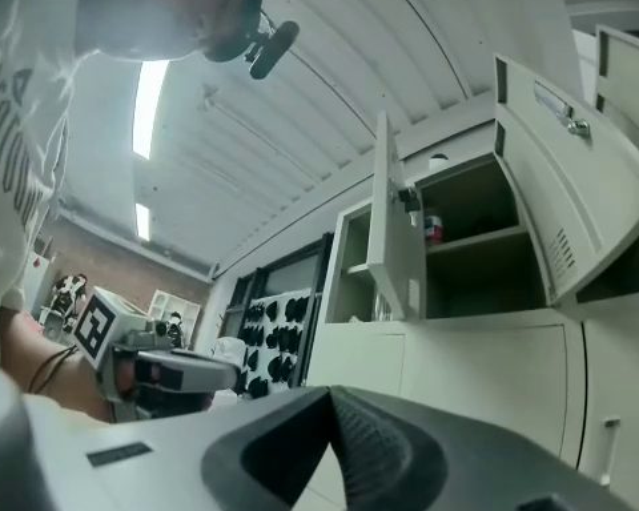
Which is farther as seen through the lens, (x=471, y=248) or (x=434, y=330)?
(x=471, y=248)

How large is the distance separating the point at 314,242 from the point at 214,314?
265.5cm

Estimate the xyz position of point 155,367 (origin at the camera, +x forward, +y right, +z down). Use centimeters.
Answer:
(15.2, -16.9, 10.7)

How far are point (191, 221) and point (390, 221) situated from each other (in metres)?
3.594

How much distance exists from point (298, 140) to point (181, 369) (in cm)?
184.7

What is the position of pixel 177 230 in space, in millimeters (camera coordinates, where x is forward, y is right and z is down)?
(3404, -2659, -530)

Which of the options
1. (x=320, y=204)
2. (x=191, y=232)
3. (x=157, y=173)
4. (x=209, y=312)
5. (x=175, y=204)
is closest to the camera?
(x=320, y=204)

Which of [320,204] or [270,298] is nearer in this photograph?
[320,204]

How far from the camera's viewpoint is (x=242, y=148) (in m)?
1.778

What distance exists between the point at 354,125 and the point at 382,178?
1474 mm

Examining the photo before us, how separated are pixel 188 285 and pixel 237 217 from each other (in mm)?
2723

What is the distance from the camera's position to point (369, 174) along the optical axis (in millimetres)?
1543

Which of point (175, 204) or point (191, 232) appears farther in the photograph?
point (191, 232)

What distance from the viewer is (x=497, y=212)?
0.548m

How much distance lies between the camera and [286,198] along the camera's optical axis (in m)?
2.309

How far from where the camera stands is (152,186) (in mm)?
2367

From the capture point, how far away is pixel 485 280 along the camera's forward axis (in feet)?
1.672

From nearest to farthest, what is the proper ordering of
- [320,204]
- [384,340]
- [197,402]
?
[197,402] < [384,340] < [320,204]

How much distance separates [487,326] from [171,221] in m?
4.122

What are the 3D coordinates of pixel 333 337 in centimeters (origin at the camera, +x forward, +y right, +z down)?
(51.3, 3.7, 22.1)

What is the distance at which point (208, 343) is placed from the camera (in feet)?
10.711

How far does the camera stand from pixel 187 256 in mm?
4363

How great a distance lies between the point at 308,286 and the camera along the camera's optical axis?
2.234 meters
